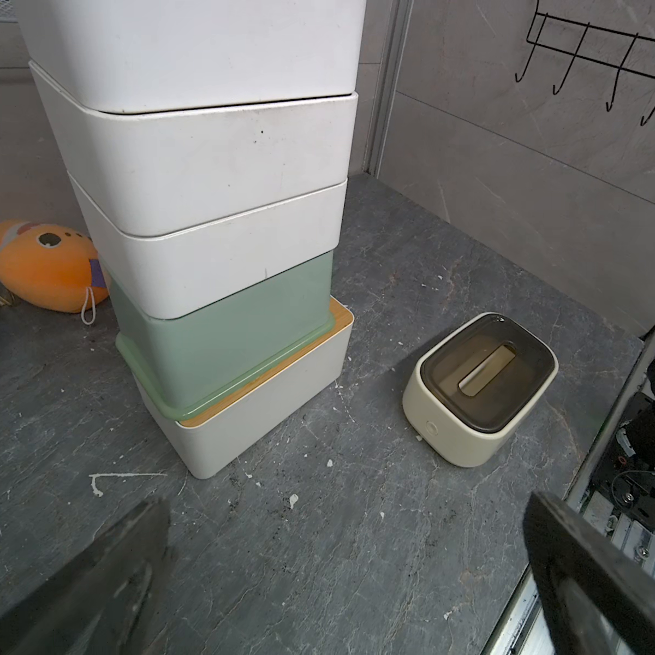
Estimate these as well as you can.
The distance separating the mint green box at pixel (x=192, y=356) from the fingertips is 22.1 centimeters.
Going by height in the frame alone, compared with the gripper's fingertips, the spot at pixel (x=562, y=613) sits lower.
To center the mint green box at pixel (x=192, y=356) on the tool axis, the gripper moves 11.9 centimeters to the left and 6.5 centimeters down.
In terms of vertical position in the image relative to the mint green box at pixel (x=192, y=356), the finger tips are further down.
